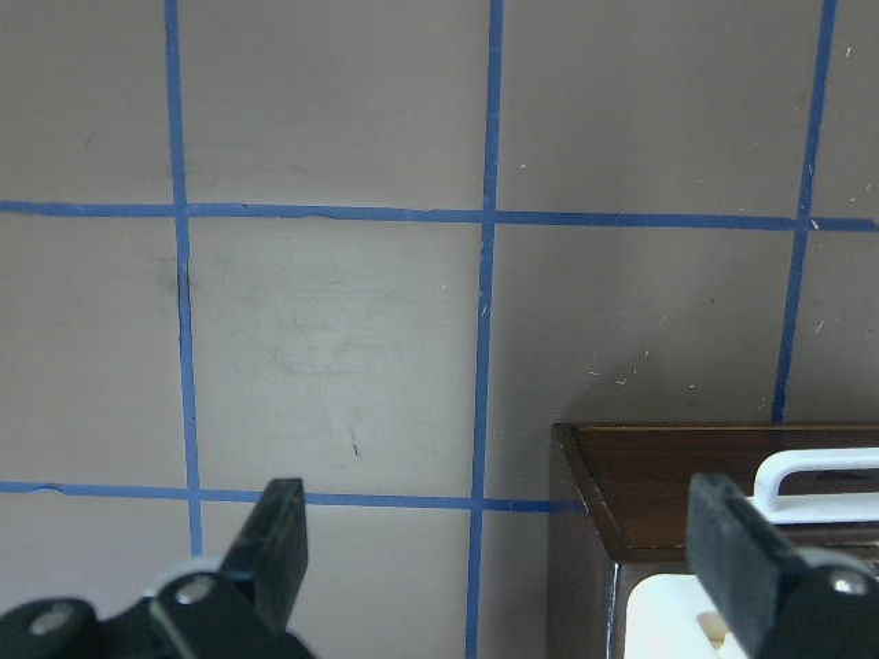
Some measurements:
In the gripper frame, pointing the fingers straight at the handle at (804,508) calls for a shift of 18.1cm to the right and 10.1cm down.
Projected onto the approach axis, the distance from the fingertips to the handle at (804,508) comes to 18.4cm.
